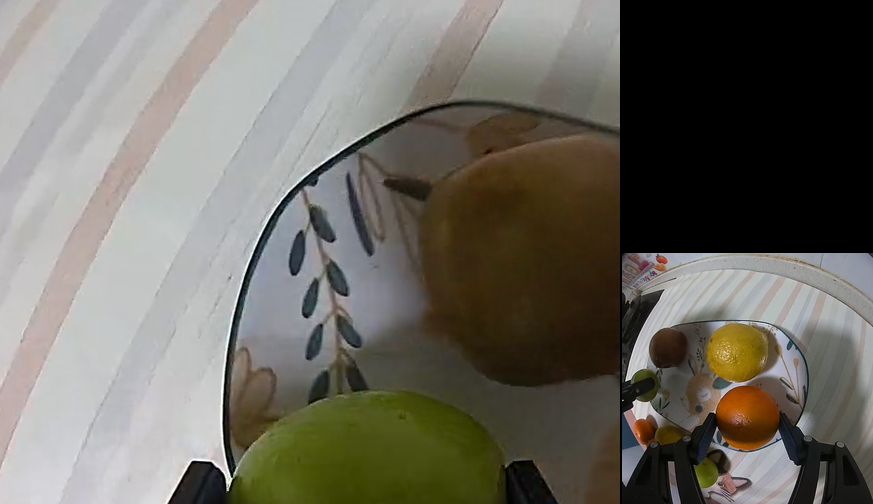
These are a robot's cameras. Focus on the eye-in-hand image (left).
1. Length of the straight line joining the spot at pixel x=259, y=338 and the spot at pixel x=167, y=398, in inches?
approx 1.9 inches
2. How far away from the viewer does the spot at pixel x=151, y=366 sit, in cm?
17.9 centimeters or so.
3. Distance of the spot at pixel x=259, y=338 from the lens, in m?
Roughly 0.151 meters.
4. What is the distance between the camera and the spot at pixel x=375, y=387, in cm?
16.2 centimeters from the camera.
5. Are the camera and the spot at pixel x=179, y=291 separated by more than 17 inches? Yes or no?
no
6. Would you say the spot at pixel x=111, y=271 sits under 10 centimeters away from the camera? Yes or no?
no
